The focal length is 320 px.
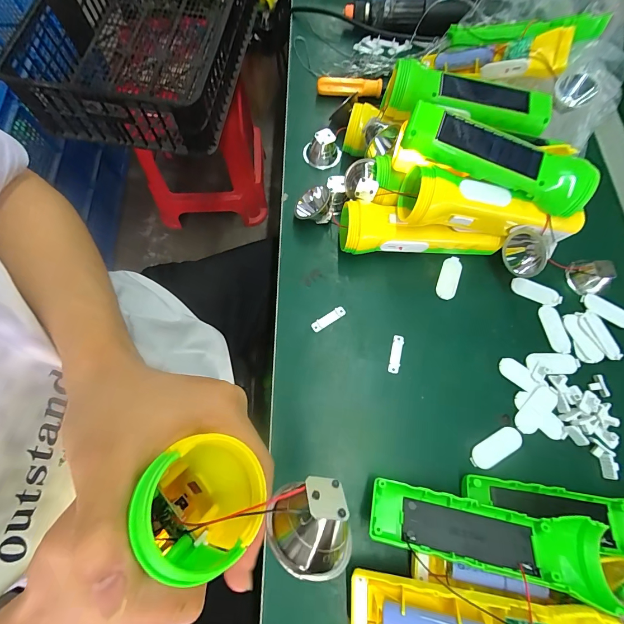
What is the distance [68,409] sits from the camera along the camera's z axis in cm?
25.3

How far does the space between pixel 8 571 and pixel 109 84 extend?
3.220ft

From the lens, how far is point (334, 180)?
34.9 centimetres

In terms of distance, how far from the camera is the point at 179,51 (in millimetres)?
870

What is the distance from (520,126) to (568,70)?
113 mm

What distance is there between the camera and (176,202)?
114.5 cm

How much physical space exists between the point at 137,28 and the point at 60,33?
8.10 inches

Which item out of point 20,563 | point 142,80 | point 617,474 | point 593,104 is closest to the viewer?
point 20,563

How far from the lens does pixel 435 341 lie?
12.44 inches

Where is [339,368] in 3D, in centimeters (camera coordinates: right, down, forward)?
(2.6, 5.4, 30.8)

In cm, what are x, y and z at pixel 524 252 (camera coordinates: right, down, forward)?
(20.1, -5.6, 30.6)

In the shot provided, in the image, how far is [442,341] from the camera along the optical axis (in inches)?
12.49

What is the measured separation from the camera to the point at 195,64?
32.89 inches

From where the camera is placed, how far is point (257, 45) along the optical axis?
3.760 feet

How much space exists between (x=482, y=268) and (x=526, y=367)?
0.109m

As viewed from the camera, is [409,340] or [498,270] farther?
[498,270]

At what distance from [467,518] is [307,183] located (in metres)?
0.357

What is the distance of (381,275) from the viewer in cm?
33.7

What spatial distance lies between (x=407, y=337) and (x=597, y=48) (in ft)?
1.375

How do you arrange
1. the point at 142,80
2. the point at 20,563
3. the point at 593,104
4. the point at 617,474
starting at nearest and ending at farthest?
the point at 20,563, the point at 617,474, the point at 593,104, the point at 142,80

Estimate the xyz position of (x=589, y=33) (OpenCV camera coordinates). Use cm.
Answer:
(31.8, -31.8, 37.0)
